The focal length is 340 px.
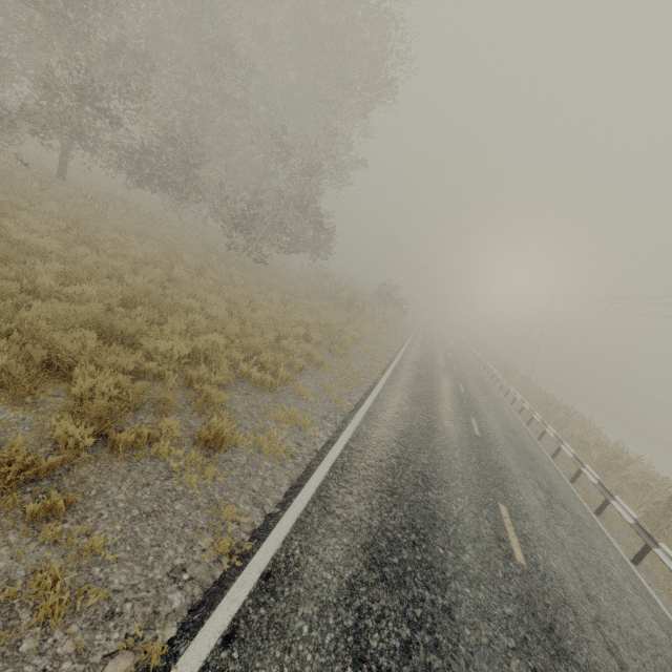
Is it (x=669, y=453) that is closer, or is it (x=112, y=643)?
(x=112, y=643)

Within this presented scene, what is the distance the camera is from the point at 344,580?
152 inches

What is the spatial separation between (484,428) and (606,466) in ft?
22.2

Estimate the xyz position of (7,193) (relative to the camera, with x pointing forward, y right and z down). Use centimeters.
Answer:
(1106, -1080, -468)

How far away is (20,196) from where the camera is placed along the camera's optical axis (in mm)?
11320

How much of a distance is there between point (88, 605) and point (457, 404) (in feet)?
43.1

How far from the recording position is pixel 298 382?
893cm

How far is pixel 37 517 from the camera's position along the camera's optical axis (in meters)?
3.12

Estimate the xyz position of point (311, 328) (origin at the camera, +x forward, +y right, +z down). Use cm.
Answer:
(1307, -96, -31)

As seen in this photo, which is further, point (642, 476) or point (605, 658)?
point (642, 476)

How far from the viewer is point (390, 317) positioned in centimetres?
2988

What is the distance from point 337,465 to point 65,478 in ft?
12.6

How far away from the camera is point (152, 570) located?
3211 millimetres

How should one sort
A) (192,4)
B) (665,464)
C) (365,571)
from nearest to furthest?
(365,571) < (192,4) < (665,464)

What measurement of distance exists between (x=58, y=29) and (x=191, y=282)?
10.8 m

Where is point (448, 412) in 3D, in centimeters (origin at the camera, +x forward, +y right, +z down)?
(1223, 411, 277)

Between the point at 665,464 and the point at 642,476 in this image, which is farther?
the point at 665,464

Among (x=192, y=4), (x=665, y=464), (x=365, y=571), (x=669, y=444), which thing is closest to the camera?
(x=365, y=571)

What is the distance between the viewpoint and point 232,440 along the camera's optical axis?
5.39 metres

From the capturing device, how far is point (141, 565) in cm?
321

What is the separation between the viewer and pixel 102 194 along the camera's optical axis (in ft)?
59.5

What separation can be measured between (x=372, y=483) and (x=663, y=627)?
6.02 m
